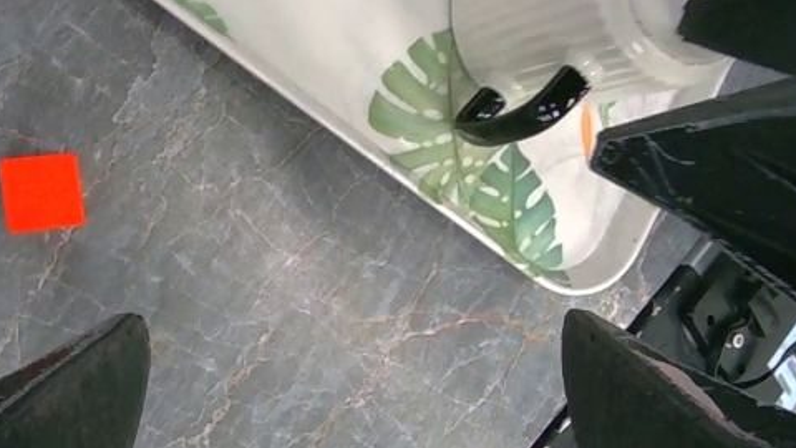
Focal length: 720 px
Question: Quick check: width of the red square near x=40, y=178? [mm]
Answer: 24 millimeters

